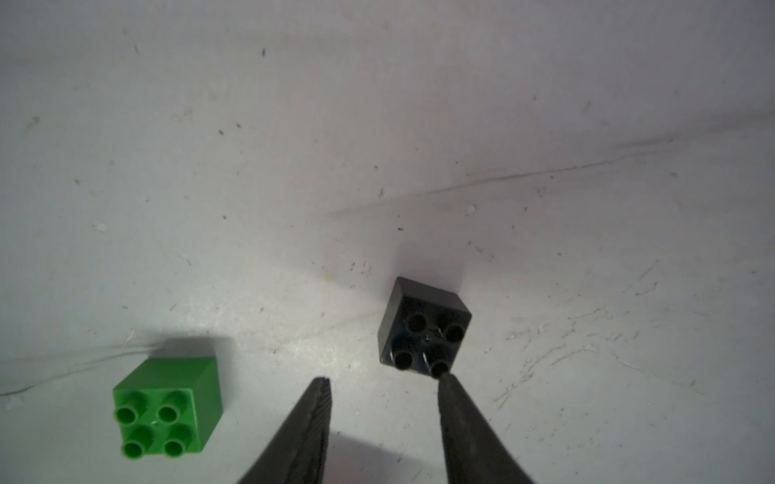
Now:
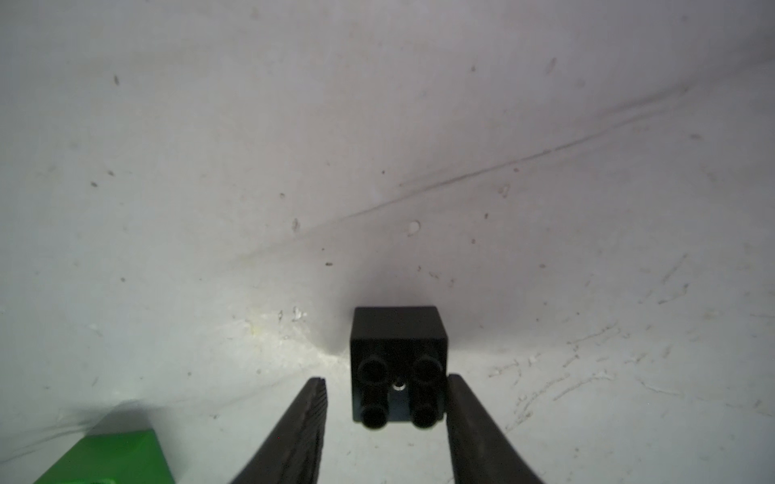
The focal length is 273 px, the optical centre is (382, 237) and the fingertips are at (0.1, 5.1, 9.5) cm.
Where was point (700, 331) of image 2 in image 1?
[660, 320]
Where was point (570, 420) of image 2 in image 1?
[561, 383]
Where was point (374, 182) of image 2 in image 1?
[448, 169]
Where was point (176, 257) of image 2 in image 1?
[276, 204]
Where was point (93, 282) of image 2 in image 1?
[197, 216]
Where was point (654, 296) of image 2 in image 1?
[633, 288]
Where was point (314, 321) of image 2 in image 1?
[378, 275]
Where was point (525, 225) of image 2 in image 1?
[551, 220]
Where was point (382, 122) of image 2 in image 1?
[462, 124]
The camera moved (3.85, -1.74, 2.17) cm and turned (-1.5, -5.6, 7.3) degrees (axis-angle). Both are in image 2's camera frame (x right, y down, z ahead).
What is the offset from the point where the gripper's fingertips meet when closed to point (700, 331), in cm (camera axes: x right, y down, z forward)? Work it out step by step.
In image 1: (660, 320)
Lens distortion: small
With the camera's turn undone = (660, 320) rotated by (1.5, 5.6, -7.3) degrees = (728, 280)
Parallax in y = 280 - 331 = -51 px
Pixels from centre = 280 - 237 = 43 px
Depth = (focal length * move down - pixels from centre * move ahead) / parallax = (273 * (-1.74) - 43 * 2.17) / (-51) = (-475.02 - 93.31) / (-51) = -568.33 / (-51) = 11.1 cm
Right of the camera ~ 13.0 cm
Down from the camera ~ 3.6 cm
Offset = (right, down, depth) - fingertips = (13.0, 3.6, 11.1) - (0.1, 5.1, 9.5) = (12.9, -1.5, 1.6) cm
Is that point where the fingertips would close? no
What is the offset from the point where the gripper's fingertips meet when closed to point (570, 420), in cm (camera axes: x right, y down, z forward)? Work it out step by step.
In image 1: (561, 383)
Lens distortion: small
With the camera's turn undone = (561, 383) rotated by (1.5, 5.6, -7.3) degrees = (617, 358)
Parallax in y = 358 - 420 = -62 px
Pixels from centre = 358 - 237 = 121 px
Depth = (focal length * move down - pixels from centre * move ahead) / parallax = (273 * (-1.74) - 121 * 2.17) / (-62) = (-475.02 - 262.57) / (-62) = -737.59 / (-62) = 11.9 cm
Right of the camera ~ 8.2 cm
Down from the camera ~ 7.5 cm
Offset = (right, down, depth) - fingertips = (8.2, 7.5, 11.9) - (0.1, 5.1, 9.5) = (8.1, 2.4, 2.4) cm
Is that point where the fingertips would close? no
